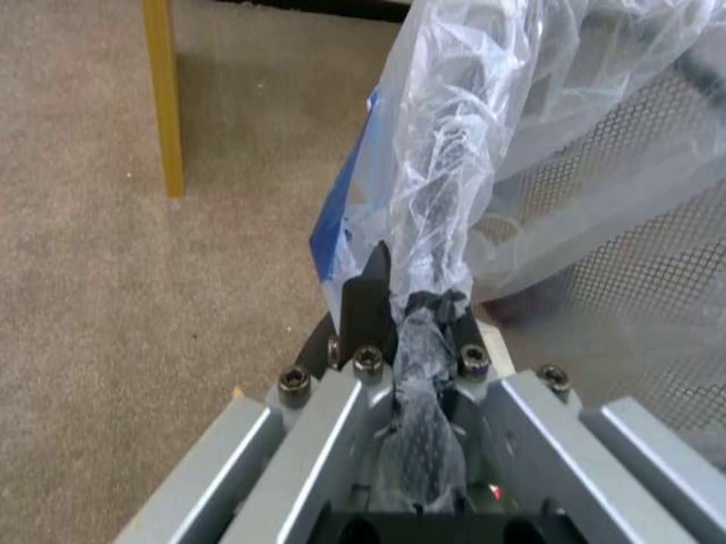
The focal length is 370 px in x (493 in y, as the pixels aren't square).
Work out how far the surface at x=100, y=443 is from the camera's viewpoint.
A: 16.4 cm
B: 10.8 cm
C: 37.9 cm
D: 24.9 cm
C: 37.9 cm
the surface at x=182, y=136 further from lens than the surface at x=550, y=282
A: No
B: Yes
B: Yes
Find the distance between the surface at x=82, y=275 and the camera.
A: 12.8 cm
B: 19.9 cm
C: 30.8 cm
D: 47.8 cm
D: 47.8 cm
I'd like the distance from the camera to the surface at x=10, y=278.
A: 45.9 cm
B: 98.9 cm
A: 45.9 cm
If I'm looking through this camera, how far away is the surface at x=566, y=239?
A: 20.6 cm
B: 13.1 cm
A: 20.6 cm
Depth estimate for the surface at x=96, y=353, please.
A: 86.9 cm
B: 42.7 cm
B: 42.7 cm
